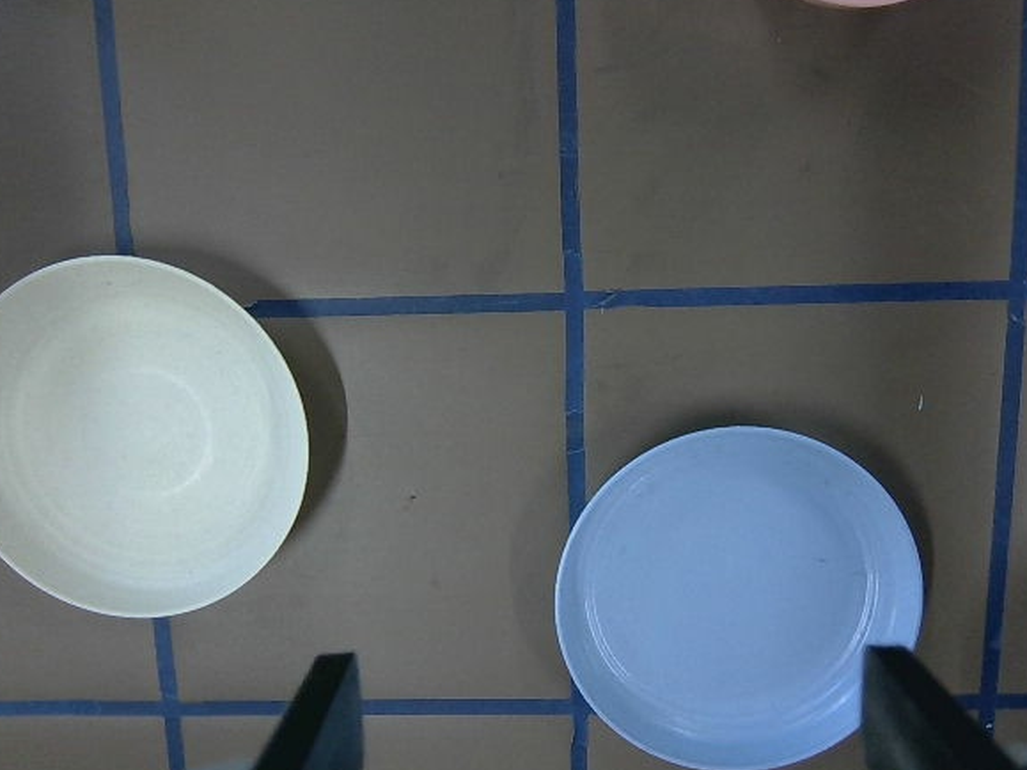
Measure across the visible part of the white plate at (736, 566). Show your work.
Real span ~ 20.1 cm
Edges: (635, 742), (835, 451)
Apparent span = sqrt((835 - 635)**2 + (742 - 451)**2) = 353 px
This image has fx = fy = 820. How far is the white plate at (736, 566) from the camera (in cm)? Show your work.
Depth = focal length * real span / apparent span = 820 * 20.1 / 353 = 46.7 cm
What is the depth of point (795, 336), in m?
0.454
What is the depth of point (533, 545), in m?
0.476
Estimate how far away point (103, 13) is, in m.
0.438
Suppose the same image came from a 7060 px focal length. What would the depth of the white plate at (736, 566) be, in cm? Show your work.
Depth = focal length * real span / apparent span = 7060 * 20.1 / 353 = 402.0 cm
